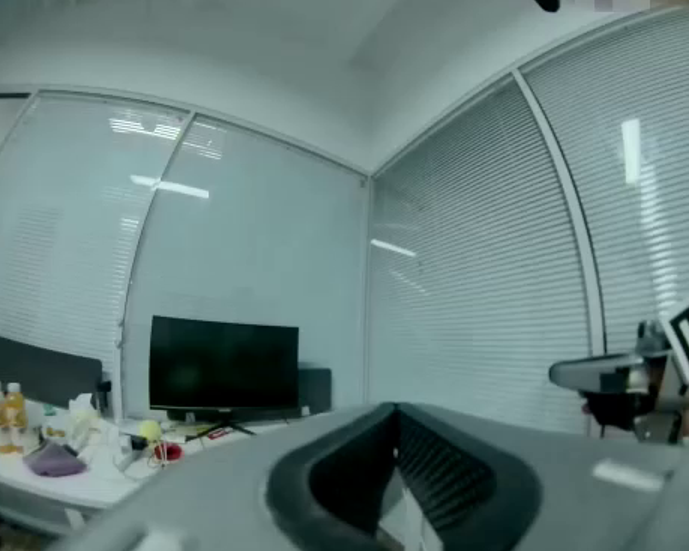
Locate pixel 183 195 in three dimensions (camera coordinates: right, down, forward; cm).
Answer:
(-79.8, -39.6, 101.3)

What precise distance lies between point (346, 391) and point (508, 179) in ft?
4.340

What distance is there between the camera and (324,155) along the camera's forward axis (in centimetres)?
142.6

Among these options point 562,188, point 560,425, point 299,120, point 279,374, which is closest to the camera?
point 560,425

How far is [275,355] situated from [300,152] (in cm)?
120.3

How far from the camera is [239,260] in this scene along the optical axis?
3.602ft

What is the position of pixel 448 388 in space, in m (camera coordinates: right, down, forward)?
(0.406, 0.453, 0.777)

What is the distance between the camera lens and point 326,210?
4.550 feet

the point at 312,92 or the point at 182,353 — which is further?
the point at 312,92

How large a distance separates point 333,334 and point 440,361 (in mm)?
621

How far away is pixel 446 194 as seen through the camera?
955 millimetres

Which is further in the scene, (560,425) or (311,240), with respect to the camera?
(311,240)

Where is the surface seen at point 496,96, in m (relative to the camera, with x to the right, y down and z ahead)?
(0.650, -0.848, 0.753)

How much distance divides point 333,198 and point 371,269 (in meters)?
0.511

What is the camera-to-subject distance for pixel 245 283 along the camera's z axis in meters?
1.092

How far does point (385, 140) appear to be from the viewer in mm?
1490

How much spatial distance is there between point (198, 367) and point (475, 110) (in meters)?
1.641

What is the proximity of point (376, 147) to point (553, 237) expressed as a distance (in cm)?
139.5

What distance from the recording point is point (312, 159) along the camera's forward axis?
141.1cm

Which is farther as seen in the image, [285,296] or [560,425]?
[285,296]

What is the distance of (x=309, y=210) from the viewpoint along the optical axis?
1.336 meters

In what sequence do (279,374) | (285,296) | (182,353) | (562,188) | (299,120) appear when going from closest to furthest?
(562,188) < (182,353) < (279,374) < (285,296) < (299,120)

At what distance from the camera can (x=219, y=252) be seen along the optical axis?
1060 mm
